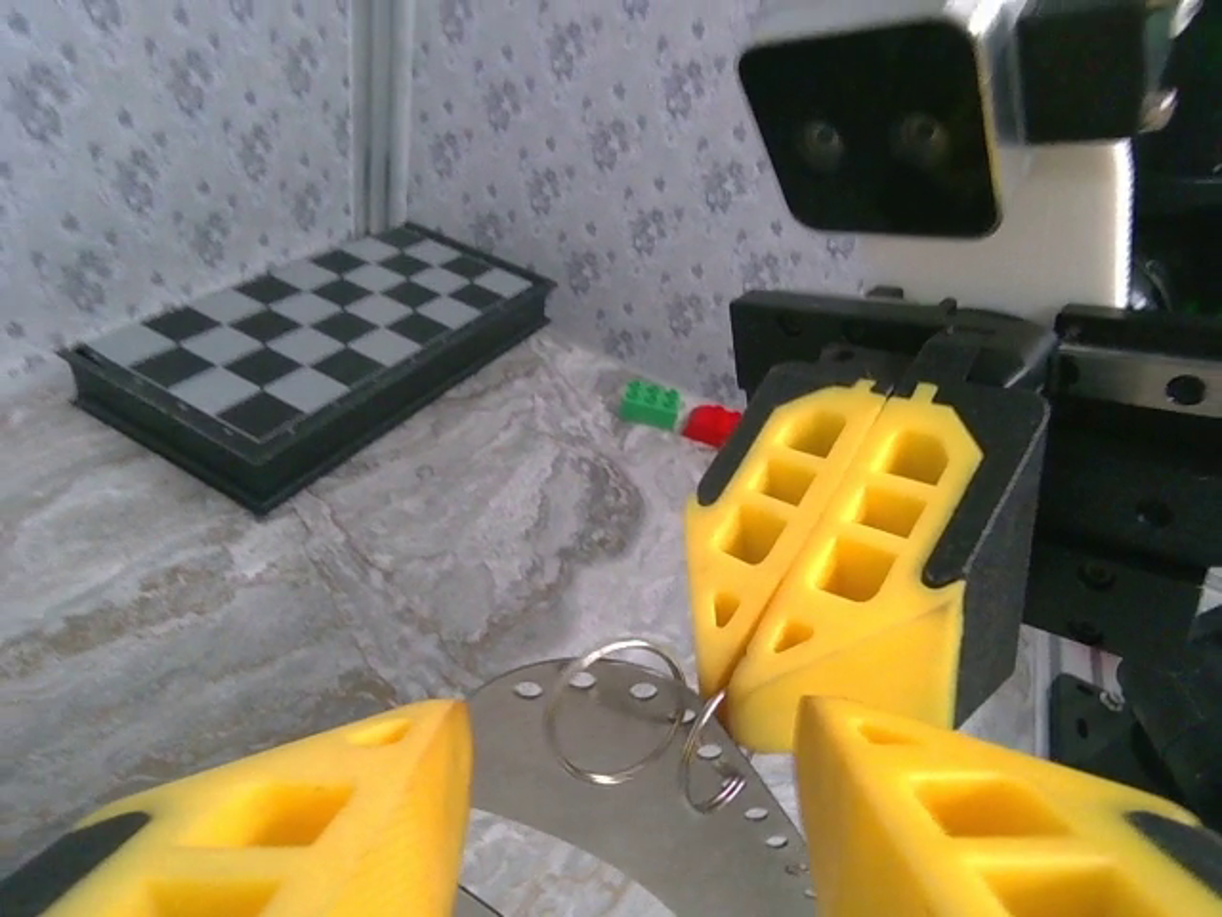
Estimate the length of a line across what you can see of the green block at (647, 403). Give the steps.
Physical size ≈ 4.9 cm
Endpoints: (622, 398), (678, 410)
Size in pixels = √((678 − 622)² + (410 − 398)²) = 57 px
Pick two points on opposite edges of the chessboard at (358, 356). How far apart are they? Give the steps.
Physical size ≈ 36.6 cm
Endpoints: (139, 441), (551, 282)
Size in pixels = √((551 − 139)² + (441 − 282)²) = 442 px
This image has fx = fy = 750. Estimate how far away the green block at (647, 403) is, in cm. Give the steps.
Distance = focal length × physical size ÷ size in pixels = 750 × 4.9 ÷ 57 = 64.5 cm
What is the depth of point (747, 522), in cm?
13.4
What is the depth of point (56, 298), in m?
0.557
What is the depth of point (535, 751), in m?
0.120
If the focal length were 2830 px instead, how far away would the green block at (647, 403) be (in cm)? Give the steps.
Distance = focal length × physical size ÷ size in pixels = 2830 × 4.9 ÷ 57 = 243.3 cm
